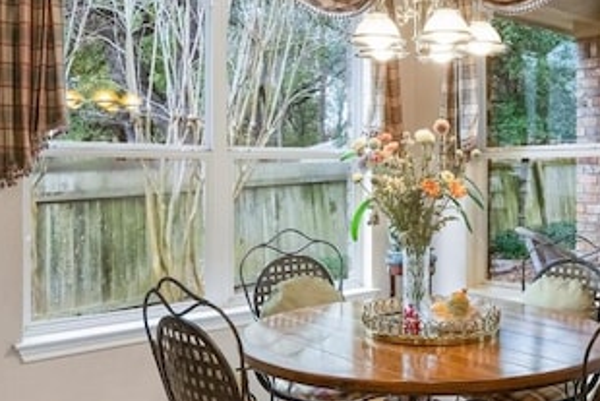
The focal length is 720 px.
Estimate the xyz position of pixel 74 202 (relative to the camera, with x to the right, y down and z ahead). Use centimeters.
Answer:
(-96, 1, 335)

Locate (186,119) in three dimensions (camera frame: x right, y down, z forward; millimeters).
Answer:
(-533, -396, 3649)

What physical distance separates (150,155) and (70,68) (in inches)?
19.6

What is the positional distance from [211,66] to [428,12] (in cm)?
149

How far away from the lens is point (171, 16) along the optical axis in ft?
11.8

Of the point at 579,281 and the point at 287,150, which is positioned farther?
the point at 287,150

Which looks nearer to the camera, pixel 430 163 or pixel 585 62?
pixel 430 163

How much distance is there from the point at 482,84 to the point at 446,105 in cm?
24

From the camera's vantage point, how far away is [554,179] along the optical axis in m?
3.71

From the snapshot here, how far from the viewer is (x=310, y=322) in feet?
8.76

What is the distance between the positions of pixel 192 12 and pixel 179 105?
465 millimetres

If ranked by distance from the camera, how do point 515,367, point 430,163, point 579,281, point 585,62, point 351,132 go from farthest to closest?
point 351,132
point 585,62
point 579,281
point 430,163
point 515,367

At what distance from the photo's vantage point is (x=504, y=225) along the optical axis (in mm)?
4014

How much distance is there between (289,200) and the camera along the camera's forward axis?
4.01 m

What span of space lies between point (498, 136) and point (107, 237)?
212 cm

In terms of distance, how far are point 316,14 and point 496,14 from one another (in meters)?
1.01

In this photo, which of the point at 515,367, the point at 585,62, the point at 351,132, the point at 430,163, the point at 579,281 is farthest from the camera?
the point at 351,132

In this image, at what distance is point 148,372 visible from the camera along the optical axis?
3.46m

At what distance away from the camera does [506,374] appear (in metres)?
1.91

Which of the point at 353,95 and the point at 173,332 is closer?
the point at 173,332

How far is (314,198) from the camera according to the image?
4.10 m

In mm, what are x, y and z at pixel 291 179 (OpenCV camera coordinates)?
(-36, -117, 4010)

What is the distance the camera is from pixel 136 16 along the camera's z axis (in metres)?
3.51
